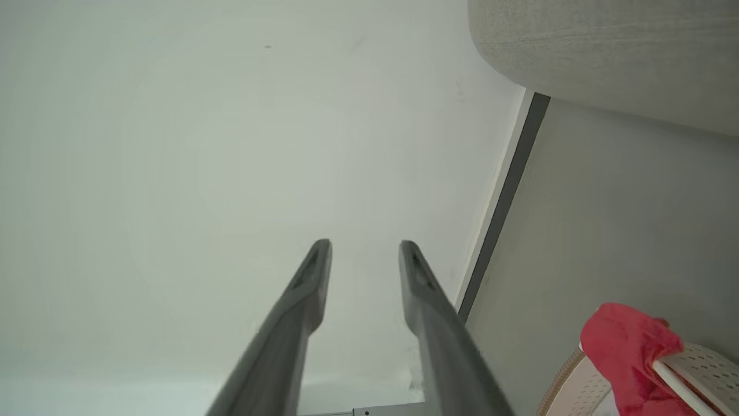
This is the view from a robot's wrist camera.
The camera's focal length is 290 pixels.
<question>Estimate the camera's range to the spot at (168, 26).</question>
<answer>466 millimetres</answer>
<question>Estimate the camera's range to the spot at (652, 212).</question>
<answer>414 millimetres</answer>
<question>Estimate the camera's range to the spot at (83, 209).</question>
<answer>604 millimetres</answer>
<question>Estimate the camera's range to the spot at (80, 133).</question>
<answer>528 millimetres</answer>
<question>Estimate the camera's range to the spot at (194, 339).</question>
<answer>852 millimetres</answer>
